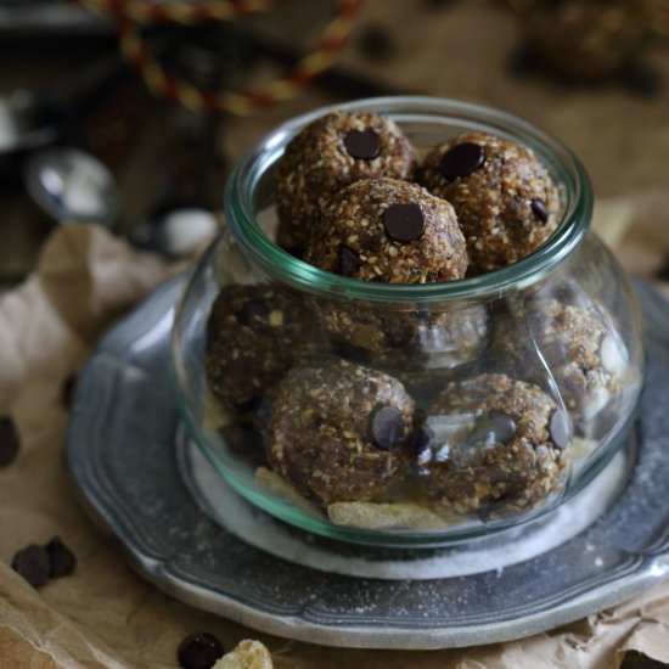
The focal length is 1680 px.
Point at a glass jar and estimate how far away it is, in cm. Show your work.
Location: (406, 363)
Endpoints: (173, 366), (640, 359)
Size in pixels = √((640 - 173)² + (366 - 359)²) = 467 px
Real size ≈ 10.8 cm
Depth = focal length · real size / size in pixels = 1680 · 10.8 / 467 = 38.9 cm
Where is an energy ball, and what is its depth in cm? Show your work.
Location: (410, 338)
Endpoints: (325, 327), (484, 344)
Size in pixels = √((484 - 325)² + (344 - 327)²) = 160 px
Real size ≈ 3.6 cm
Depth = focal length · real size / size in pixels = 1680 · 3.6 / 160 = 37.8 cm
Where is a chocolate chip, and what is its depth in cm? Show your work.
Location: (493, 429)
Endpoints: (467, 434), (515, 425)
Size in pixels = √((515 - 467)² + (434 - 425)²) = 49 px
Real size ≈ 1.1 cm
Depth = focal length · real size / size in pixels = 1680 · 1.1 / 49 = 37.7 cm
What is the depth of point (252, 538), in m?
0.411
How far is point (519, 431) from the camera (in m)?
0.378
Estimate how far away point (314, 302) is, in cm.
38.3
